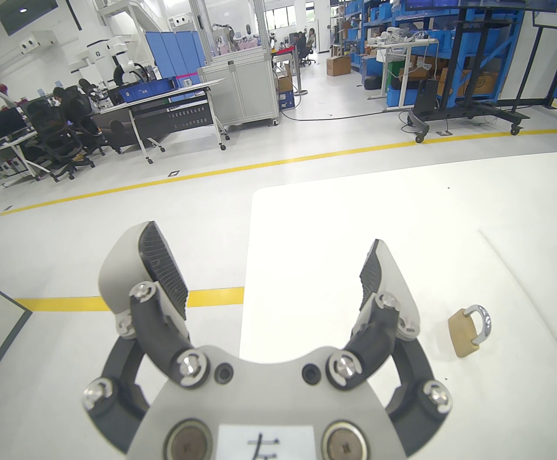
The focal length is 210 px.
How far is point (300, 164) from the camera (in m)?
2.034
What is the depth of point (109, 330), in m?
1.173
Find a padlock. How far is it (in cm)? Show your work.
Location: (468, 332)
Edges: (464, 308), (478, 349)
Apparent span = sqrt((478 - 464)**2 + (349 - 308)**2) = 43 px
Real span ~ 4.3 cm
Depth = focal length * real span / apparent span = 210 * 4.3 / 43 = 21.0 cm
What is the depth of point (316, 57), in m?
6.441
